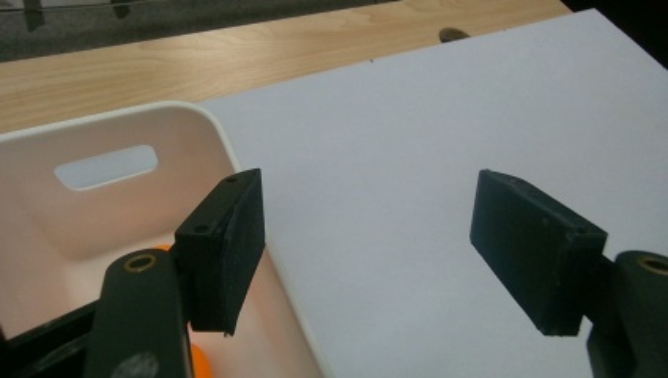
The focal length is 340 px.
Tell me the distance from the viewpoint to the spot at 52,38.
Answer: 115.7 cm.
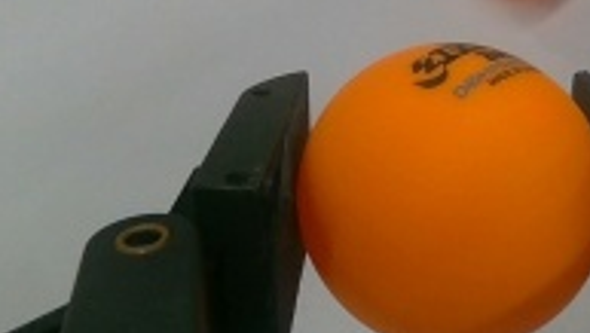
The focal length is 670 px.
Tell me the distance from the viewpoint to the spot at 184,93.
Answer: 25.2 cm.
